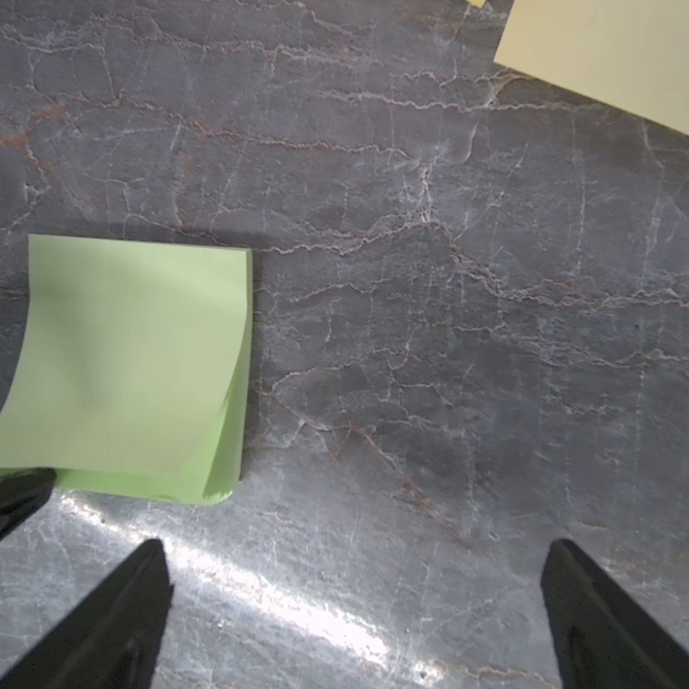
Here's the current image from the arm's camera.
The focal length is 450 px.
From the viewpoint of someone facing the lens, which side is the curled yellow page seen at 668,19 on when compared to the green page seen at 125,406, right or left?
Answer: left
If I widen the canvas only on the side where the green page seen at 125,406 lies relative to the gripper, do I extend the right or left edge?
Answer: left
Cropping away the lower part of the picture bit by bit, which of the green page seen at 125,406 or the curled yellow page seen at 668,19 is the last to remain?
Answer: the curled yellow page
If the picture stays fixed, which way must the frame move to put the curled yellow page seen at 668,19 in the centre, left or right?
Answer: right
